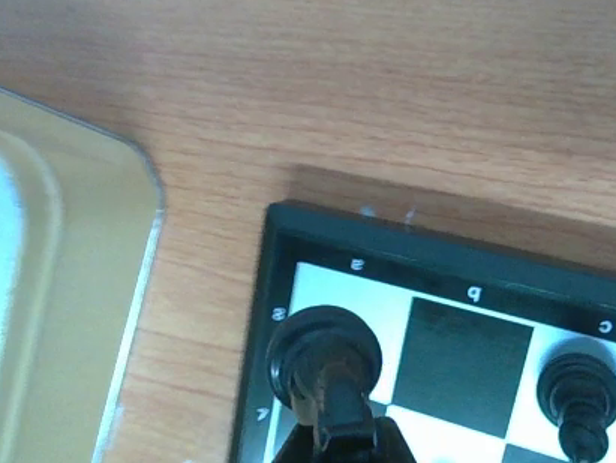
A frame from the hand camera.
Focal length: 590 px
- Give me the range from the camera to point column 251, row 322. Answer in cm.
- 17.2 cm
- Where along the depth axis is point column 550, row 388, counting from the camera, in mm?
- 135 mm
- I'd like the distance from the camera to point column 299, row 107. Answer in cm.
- 17.7 cm
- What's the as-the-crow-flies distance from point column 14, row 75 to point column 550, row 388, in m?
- 0.204 m
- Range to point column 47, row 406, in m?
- 0.179 m
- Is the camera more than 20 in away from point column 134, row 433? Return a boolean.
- false
